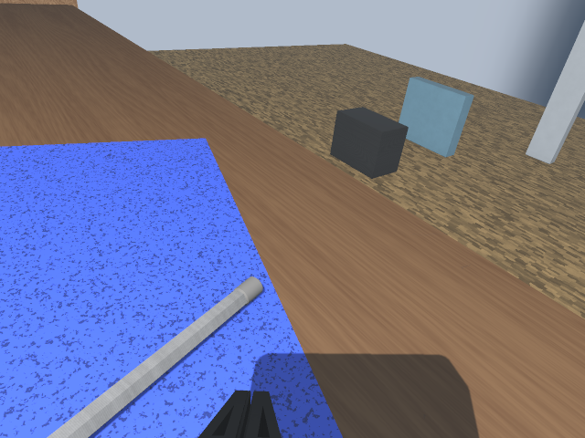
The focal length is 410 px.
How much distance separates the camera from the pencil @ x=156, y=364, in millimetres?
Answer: 167mm
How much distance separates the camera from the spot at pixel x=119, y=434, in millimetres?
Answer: 152mm
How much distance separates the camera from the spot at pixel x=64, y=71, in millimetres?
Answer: 524mm
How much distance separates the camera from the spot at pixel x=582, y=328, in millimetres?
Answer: 225mm
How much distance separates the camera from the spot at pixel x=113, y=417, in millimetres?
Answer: 157mm
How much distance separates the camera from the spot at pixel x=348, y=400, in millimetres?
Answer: 174mm
